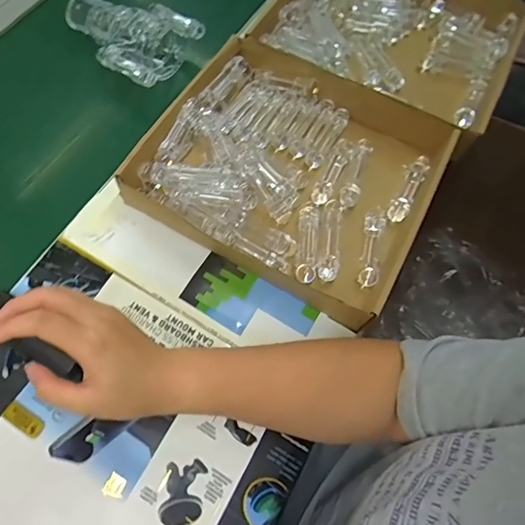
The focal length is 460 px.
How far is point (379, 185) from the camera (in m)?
0.515
